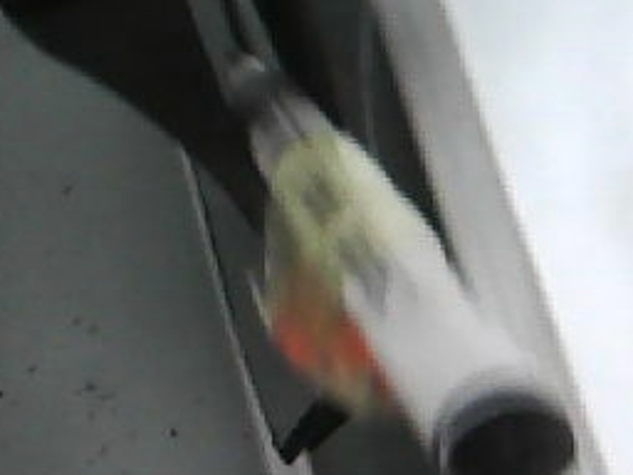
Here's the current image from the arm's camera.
### What distance separates the point at (614, 402) from the camera (inches)? Leave out the unit.
12.1

### Find out if the marker seen at (391, 298) is farther than 3 inches from the camera
Answer yes or no.
yes

### Please report the distance between the lens and the point at (300, 85). Report lengths in inches. Leave out the unit.
7.6

